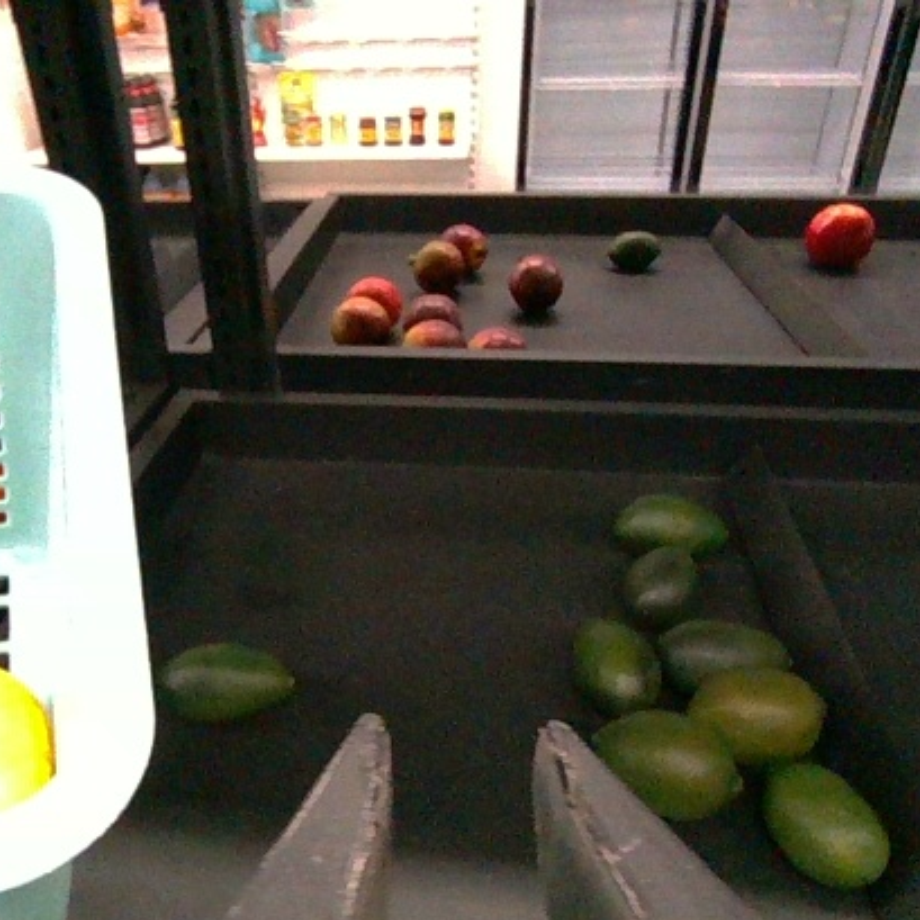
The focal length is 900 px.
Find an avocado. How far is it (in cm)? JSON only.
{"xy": [702, 646], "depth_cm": 63.6}
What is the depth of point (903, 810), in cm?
51.1
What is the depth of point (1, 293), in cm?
36.3
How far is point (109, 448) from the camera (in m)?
0.273
